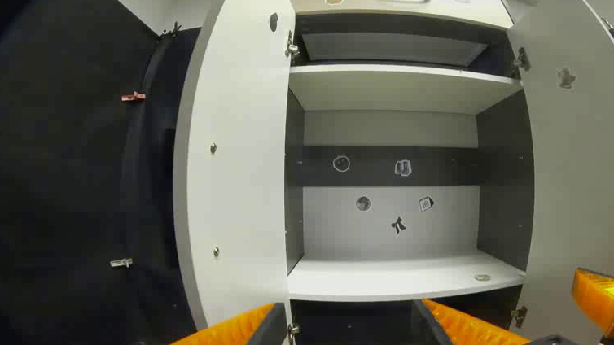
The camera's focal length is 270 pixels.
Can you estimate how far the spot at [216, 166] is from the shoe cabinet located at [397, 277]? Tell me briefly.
I'd say 419 mm.
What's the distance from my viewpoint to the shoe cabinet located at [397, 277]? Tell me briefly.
The shoe cabinet located at [397, 277] sits about 450 mm away.
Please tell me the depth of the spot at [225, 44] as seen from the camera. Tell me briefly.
The depth is 212 mm.
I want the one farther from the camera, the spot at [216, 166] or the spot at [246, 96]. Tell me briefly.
It would be the spot at [246, 96].
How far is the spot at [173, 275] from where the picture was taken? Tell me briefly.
892 mm from the camera.
